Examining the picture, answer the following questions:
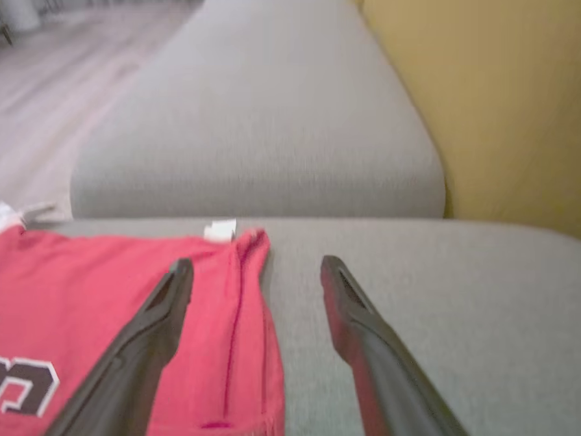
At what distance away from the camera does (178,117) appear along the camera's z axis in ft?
1.605

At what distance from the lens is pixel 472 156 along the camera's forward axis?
0.442 metres

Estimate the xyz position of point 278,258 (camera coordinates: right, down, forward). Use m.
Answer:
(-0.011, 0.036, 0.277)

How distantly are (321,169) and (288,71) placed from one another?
0.270 metres

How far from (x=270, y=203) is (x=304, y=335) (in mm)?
235

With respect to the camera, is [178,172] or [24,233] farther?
[178,172]

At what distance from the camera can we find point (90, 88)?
1.500m

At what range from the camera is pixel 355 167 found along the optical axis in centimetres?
43.3

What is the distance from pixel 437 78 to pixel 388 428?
58.8cm

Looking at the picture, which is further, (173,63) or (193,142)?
(173,63)

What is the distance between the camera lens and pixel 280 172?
0.426m

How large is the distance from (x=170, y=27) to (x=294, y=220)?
8.014 feet

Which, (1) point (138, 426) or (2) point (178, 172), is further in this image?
(2) point (178, 172)

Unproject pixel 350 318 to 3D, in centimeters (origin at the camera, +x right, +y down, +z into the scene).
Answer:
(1.5, 2.5, 8.2)

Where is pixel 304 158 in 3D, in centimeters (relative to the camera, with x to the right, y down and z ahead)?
(1.7, -7.8, 43.5)

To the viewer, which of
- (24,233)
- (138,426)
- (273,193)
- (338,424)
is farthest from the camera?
(273,193)

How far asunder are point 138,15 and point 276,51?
8.321 feet

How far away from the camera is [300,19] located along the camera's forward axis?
848mm

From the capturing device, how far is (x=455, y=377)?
0.670 feet

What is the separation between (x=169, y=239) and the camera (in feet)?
0.937

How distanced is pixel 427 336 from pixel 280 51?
24.68 inches

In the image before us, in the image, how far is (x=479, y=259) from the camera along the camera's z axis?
0.292 metres

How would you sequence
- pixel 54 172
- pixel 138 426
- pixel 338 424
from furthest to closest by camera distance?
pixel 54 172, pixel 338 424, pixel 138 426
